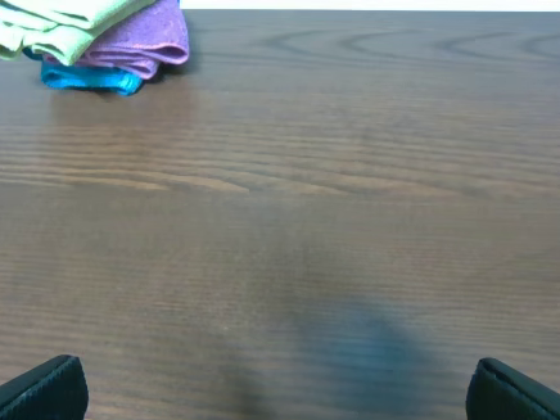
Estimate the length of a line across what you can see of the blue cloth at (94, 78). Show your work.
True span: about 9.7 cm
Edges: (41, 73), (141, 84)
Span in pixels = sqrt((141 - 41)^2 + (84 - 73)^2) = 101 px
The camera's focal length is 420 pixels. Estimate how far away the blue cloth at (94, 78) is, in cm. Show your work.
Distance = focal length * true span / span in pixels = 420 * 9.7 / 101 = 40.3 cm
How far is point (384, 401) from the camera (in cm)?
21.2
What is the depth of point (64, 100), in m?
0.404
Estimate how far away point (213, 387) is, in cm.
21.8
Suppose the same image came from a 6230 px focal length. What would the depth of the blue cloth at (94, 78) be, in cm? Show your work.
Distance = focal length * true span / span in pixels = 6230 * 9.7 / 101 = 598.3 cm
